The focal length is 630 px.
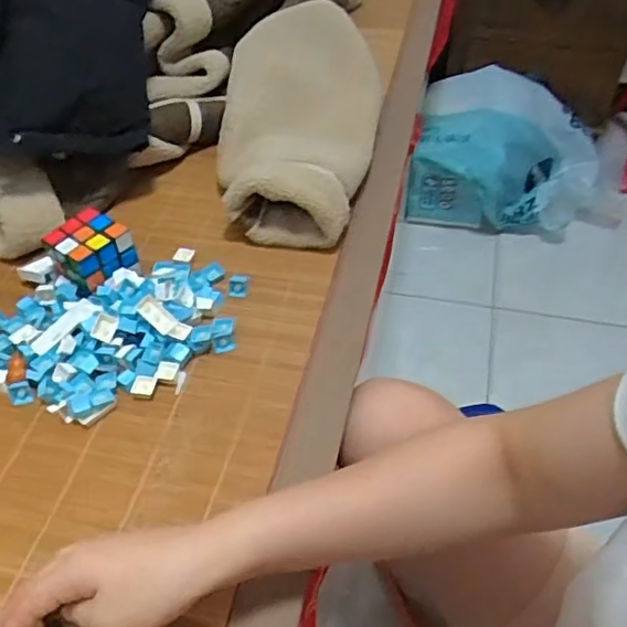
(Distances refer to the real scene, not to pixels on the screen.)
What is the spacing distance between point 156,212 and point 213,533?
44.1 cm

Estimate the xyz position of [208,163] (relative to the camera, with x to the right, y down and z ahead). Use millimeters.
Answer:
(-131, -186, 787)

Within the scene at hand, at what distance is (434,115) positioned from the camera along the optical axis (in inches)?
54.21

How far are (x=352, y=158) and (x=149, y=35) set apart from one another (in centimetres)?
31.5

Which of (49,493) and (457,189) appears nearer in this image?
(49,493)

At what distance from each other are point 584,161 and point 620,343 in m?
0.51

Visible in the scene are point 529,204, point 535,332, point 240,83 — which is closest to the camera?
point 240,83

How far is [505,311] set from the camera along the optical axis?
1.24 meters

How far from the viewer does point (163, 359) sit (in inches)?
22.07

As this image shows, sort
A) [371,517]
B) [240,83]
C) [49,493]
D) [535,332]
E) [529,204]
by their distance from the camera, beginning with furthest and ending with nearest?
[529,204] → [535,332] → [240,83] → [49,493] → [371,517]

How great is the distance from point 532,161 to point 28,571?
1333 mm

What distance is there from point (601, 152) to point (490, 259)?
473mm

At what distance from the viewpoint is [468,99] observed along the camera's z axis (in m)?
1.41

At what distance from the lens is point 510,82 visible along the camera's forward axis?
4.750 feet

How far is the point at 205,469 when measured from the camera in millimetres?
499

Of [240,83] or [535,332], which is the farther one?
[535,332]

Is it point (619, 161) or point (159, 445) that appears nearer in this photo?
point (159, 445)

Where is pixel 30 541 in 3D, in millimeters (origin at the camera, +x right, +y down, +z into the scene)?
(-210, 170, 468)

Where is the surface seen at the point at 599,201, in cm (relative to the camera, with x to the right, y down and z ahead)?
(67.1, -26.2, 145.6)

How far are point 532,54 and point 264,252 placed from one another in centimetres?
110.6

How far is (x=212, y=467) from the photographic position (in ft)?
1.64

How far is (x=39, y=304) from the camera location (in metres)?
0.62

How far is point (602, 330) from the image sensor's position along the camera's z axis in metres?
1.22
